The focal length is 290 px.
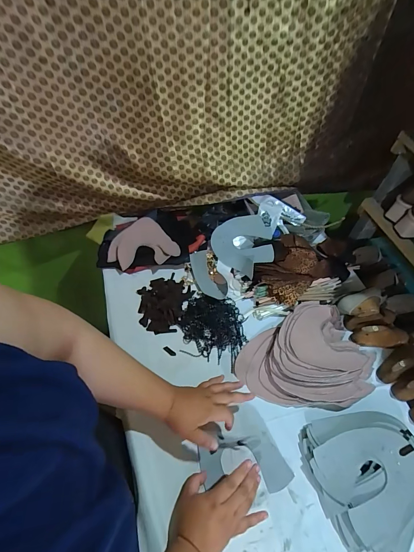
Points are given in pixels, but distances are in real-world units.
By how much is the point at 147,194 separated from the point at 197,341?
483 mm

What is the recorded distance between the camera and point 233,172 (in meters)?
0.88

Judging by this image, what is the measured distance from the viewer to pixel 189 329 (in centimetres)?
70.5

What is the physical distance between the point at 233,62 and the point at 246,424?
0.80 meters

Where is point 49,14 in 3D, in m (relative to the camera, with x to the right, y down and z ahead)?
(-0.293, -0.488, 0.543)

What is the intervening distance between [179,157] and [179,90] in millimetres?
164

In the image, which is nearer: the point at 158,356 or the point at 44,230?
the point at 158,356

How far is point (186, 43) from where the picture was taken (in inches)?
24.87

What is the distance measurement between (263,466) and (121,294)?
0.49 m

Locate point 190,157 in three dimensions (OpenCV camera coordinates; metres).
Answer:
(-0.048, -0.339, 0.833)

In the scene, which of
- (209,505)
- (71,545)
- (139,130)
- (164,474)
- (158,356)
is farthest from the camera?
(139,130)

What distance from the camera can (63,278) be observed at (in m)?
1.01

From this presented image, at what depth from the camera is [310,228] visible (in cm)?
84.8

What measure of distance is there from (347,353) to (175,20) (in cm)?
80.1

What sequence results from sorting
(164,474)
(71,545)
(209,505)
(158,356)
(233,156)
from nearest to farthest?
(71,545)
(209,505)
(164,474)
(158,356)
(233,156)

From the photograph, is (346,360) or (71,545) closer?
(71,545)

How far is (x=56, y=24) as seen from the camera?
56.0 cm

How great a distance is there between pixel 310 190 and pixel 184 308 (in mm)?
650

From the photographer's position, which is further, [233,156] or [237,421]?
[233,156]

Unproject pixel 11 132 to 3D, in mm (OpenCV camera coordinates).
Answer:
(-448, -328, 666)

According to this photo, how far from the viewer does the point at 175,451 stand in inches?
21.56

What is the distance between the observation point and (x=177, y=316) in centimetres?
70.8

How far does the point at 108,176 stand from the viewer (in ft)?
2.75
